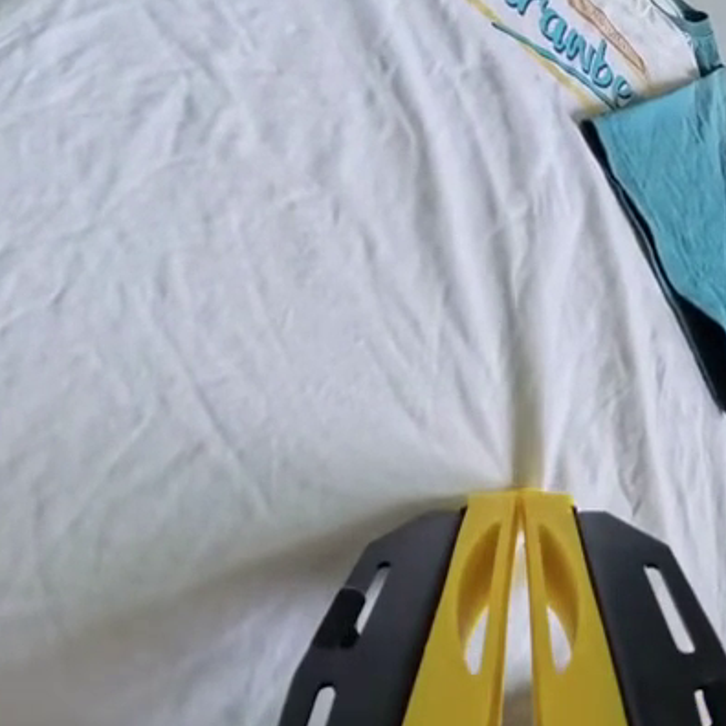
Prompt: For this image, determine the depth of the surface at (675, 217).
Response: 11.0 inches

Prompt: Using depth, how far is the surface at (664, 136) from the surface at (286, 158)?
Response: 10.5 inches

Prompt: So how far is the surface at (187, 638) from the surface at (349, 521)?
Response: 2.2 inches

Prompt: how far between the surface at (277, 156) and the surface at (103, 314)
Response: 2.8 inches

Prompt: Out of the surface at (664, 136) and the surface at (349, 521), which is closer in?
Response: the surface at (349, 521)

